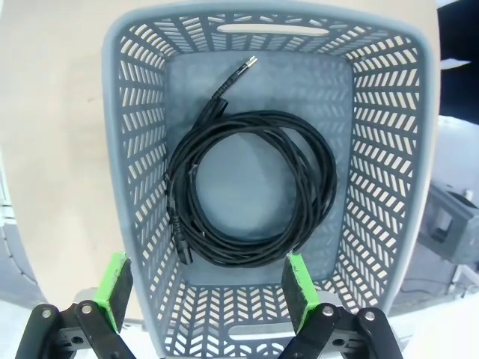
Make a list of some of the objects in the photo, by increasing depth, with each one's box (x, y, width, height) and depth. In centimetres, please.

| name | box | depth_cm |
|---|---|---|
| gray plastic basket | [103, 1, 331, 357] | 24.0 |
| coiled black cable | [167, 57, 170, 210] | 28.8 |

